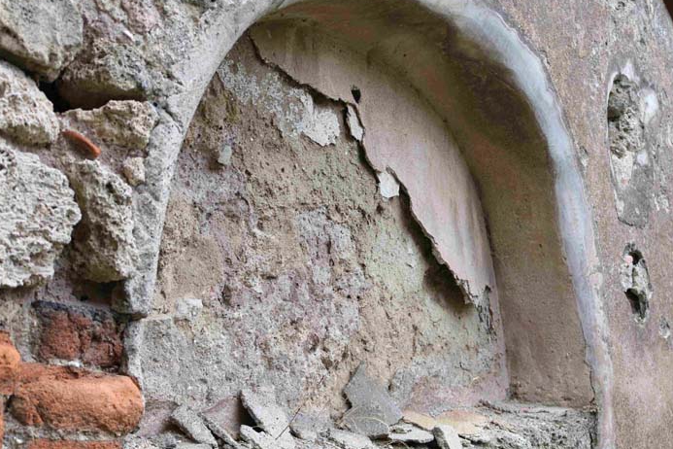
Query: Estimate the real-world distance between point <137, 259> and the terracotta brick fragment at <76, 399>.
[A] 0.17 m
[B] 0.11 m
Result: A
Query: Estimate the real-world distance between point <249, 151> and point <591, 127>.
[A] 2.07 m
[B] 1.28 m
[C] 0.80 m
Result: C
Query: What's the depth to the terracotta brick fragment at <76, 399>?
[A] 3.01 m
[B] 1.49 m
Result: B
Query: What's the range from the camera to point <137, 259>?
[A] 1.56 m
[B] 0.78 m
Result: A
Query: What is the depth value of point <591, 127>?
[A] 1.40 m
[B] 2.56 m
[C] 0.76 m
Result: B
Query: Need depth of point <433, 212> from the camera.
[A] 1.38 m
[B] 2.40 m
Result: B
